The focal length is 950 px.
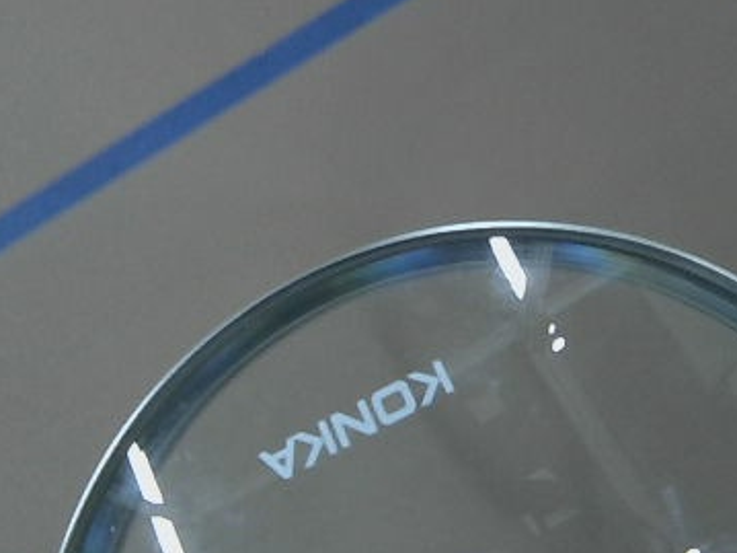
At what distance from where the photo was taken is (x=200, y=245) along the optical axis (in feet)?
0.950

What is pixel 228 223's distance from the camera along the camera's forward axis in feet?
0.944

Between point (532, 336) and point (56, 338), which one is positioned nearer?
point (532, 336)

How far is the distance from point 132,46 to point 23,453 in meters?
0.127

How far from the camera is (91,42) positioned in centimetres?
29.5

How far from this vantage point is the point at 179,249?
29.1 centimetres

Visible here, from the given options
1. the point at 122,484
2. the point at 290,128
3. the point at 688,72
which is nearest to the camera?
the point at 122,484

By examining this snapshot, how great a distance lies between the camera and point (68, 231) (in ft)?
0.976

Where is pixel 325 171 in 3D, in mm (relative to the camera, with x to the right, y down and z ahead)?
(-13, -31, 282)

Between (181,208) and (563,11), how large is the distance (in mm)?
127

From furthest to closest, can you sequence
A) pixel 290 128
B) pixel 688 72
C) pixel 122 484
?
pixel 290 128, pixel 688 72, pixel 122 484

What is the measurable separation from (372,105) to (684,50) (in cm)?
9.1

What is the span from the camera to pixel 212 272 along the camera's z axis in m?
0.289

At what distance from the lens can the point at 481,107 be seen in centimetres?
27.3

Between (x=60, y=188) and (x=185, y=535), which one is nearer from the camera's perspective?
(x=185, y=535)

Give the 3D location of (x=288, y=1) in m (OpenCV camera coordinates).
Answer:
(-0.024, -0.082, 0.283)

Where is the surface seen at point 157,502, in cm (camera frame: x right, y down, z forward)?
(-4.5, 4.8, 21.1)

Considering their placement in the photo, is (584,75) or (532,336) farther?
(584,75)

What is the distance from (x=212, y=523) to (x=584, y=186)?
0.441 feet

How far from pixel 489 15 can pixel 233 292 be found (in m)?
0.111

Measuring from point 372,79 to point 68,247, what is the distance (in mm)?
105

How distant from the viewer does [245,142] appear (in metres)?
0.286

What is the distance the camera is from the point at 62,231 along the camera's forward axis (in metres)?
0.298
